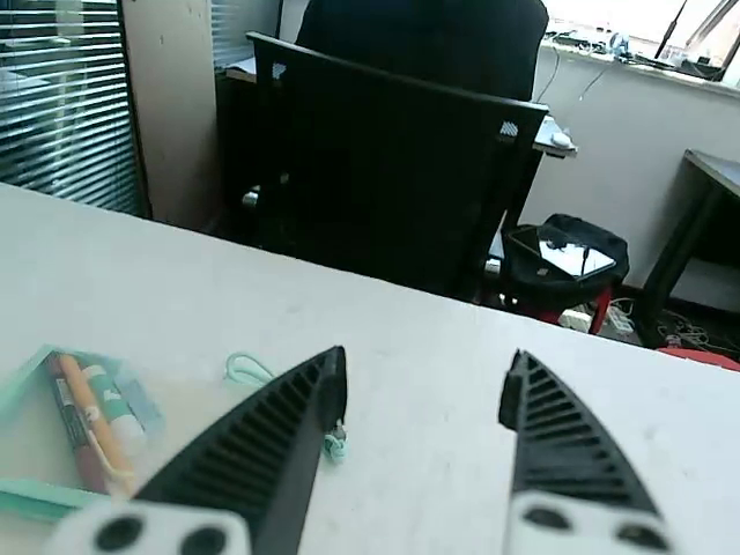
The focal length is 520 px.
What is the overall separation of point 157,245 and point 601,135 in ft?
5.939

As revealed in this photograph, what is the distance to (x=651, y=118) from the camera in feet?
6.244

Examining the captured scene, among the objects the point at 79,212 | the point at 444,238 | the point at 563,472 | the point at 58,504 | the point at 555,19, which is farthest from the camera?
the point at 555,19

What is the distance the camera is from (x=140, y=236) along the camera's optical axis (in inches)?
24.97

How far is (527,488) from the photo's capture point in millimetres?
83

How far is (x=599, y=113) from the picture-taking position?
1927 millimetres

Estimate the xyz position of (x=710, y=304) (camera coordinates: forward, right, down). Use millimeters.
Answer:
(2119, 1396, 136)

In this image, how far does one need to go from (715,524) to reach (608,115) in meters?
1.804

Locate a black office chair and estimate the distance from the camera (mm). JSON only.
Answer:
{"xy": [382, 174], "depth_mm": 869}

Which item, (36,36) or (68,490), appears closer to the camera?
(68,490)

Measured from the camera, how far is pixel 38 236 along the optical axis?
593mm

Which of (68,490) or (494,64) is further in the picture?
(494,64)

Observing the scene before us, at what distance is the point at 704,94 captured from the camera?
1.842 m

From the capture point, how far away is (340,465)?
15.57 inches

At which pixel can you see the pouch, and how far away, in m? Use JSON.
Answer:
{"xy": [35, 491], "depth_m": 0.320}

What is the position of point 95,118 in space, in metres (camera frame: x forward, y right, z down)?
(1.024, -0.521, -0.296)

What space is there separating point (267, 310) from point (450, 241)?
43.0 centimetres

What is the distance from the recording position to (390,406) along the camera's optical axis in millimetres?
461

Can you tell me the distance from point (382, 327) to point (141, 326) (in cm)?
24.0
